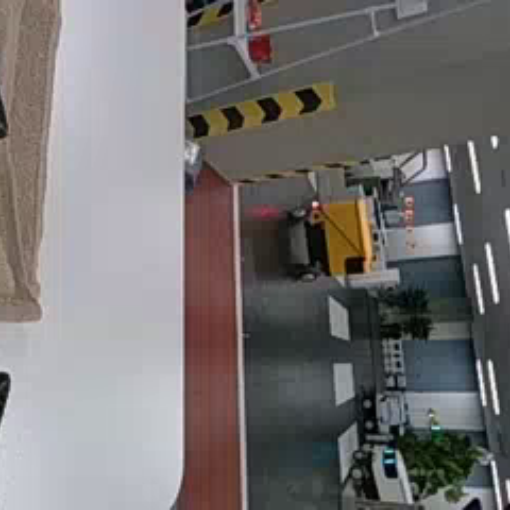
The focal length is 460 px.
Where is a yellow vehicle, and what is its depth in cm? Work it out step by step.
Pixel: (330, 228)
Opposite edges: (327, 205), (334, 275)
Span in the image = √((334 - 327)² + (275 - 205)²) = 70 px
True span ≈ 69.2 cm
Distance from the camera = focal length · true span / span in the image = 460 · 69.2 / 70 = 454.7 cm
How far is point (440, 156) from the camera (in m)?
13.262
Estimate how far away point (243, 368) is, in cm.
310.5
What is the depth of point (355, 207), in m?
4.353
